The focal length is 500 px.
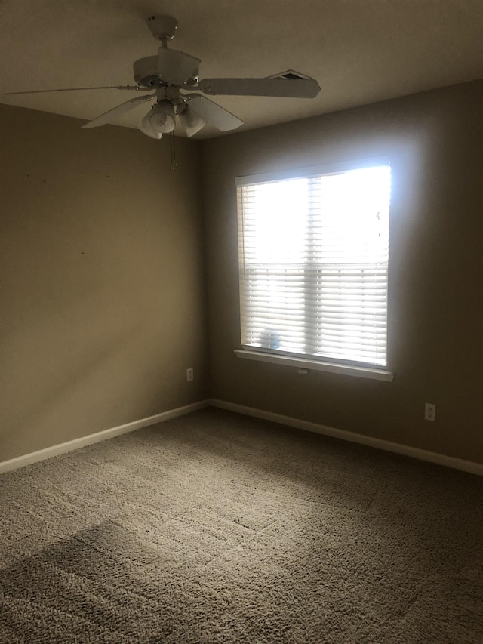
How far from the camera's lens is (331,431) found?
3.87m

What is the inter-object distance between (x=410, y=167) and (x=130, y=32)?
6.32ft

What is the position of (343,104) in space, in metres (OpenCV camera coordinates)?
(0.69, -1.48, 3.38)

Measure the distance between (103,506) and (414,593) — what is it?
173cm

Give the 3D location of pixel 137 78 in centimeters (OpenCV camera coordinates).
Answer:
(-46, -109, 223)

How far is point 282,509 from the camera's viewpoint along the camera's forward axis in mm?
2818

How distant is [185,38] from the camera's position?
2.28 m

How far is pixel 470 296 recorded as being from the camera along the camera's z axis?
308cm

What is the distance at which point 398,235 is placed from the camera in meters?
3.34

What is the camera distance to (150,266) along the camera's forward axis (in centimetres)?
418

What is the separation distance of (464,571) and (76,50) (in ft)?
9.86

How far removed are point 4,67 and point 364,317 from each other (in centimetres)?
267

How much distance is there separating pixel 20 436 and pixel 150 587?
177 cm

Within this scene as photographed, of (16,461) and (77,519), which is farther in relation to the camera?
(16,461)

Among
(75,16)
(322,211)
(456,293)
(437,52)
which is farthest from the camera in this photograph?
(322,211)

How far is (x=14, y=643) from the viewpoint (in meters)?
1.89

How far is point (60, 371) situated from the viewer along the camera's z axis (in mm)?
3666

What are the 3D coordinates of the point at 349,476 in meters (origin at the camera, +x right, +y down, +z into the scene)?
(0.69, 0.99, 3.17)

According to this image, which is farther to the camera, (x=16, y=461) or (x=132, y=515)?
(x=16, y=461)

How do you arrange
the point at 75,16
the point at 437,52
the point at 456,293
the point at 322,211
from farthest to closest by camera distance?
the point at 322,211 → the point at 456,293 → the point at 437,52 → the point at 75,16

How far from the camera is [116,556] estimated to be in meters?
2.41

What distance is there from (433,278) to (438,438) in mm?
1062

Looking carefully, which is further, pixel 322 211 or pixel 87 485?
pixel 322 211
